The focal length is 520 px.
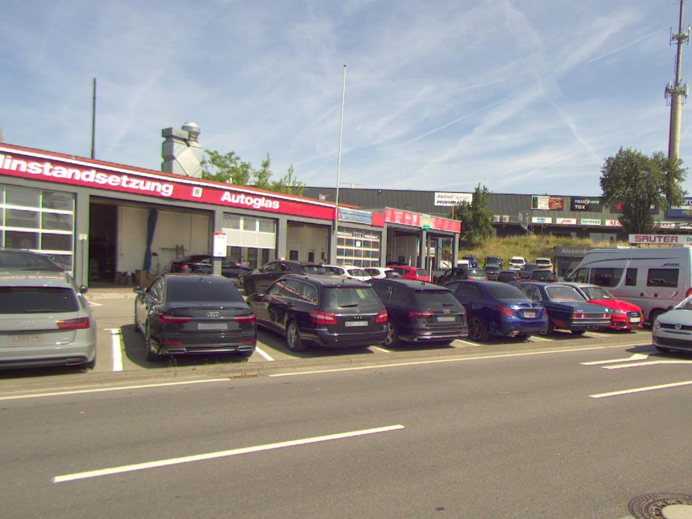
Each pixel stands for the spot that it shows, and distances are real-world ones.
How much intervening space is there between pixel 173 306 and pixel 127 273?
19.3m

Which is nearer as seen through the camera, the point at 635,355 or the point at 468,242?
the point at 635,355

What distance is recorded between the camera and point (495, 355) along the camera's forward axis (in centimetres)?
986

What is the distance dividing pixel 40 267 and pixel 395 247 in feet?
118

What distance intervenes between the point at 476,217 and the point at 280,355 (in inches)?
2567

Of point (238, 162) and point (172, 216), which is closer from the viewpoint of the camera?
point (172, 216)

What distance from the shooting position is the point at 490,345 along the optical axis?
36.5 feet

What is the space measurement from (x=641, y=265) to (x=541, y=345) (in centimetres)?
789

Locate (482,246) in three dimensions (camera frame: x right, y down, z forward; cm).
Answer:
(1793, -161, 6749)

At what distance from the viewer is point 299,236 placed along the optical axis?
3569cm

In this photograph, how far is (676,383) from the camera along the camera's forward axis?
7.28 m

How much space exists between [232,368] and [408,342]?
14.6 feet

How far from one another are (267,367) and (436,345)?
369 cm

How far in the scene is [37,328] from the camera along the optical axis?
7.80m

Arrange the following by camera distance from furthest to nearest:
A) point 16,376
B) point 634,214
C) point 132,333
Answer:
point 634,214 → point 132,333 → point 16,376

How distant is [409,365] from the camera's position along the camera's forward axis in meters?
8.76

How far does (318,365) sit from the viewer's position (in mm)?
8805

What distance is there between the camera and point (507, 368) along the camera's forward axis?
8.64 metres

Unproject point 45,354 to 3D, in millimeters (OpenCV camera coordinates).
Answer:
(-4245, 1303, 7841)

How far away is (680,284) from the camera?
15483 mm

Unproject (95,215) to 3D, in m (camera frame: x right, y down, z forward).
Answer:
(-15.57, -2.58, 34.52)

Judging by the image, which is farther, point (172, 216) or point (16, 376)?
point (172, 216)

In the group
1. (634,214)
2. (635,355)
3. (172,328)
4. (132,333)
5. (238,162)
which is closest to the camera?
(172,328)
